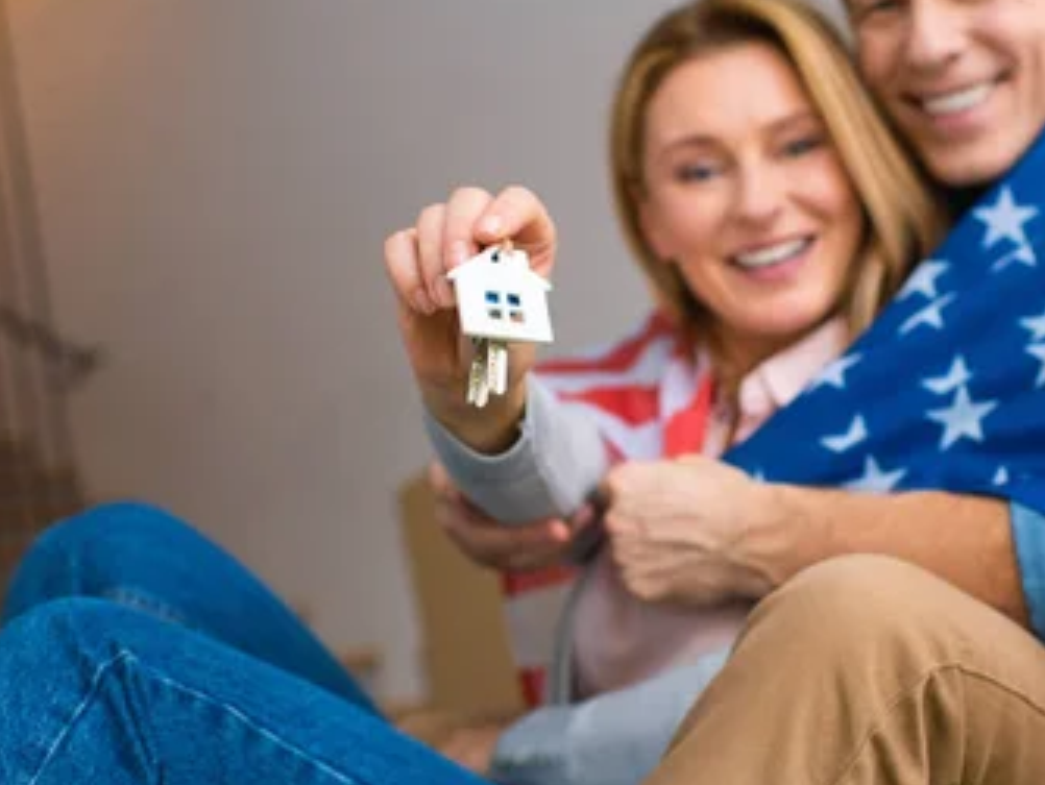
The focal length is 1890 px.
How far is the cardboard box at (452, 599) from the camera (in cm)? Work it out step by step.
Edges: (425, 475), (458, 723)
True size ≈ 38.5 cm
Size in pixels = √((458 − 425)² + (723 − 475)²) = 250 px
Distance = focal length × true size / size in pixels = 1890 × 38.5 / 250 = 291.1 cm
